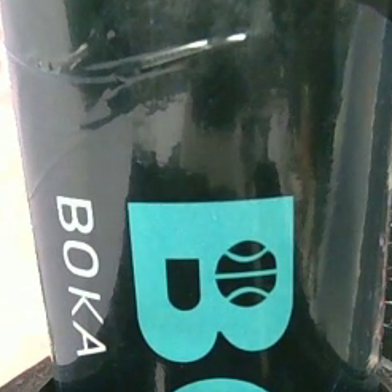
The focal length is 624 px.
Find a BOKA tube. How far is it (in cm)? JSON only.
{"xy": [211, 256], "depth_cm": 9.0}
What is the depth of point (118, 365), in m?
0.10
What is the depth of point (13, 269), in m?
0.51
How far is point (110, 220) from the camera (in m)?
0.09
